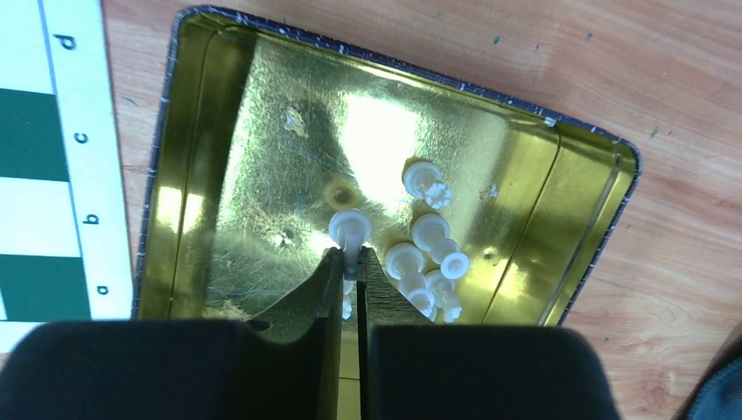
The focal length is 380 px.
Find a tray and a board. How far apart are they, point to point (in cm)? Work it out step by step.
Tray: pixel (300, 115), depth ≈ 16.4 cm
Board: pixel (66, 269), depth ≈ 17.7 cm
Gap in the image plane ≈ 13.3 cm
Depth gap = 17.7 - 16.4 = 1.3 cm
Distance = sqrt(gap in the image plane^2 + depth gap^2) = sqrt(13.3^2 + 1.3^2) = 13.4 cm
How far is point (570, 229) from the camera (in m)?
0.168
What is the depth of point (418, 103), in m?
0.170
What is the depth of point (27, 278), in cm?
17.6
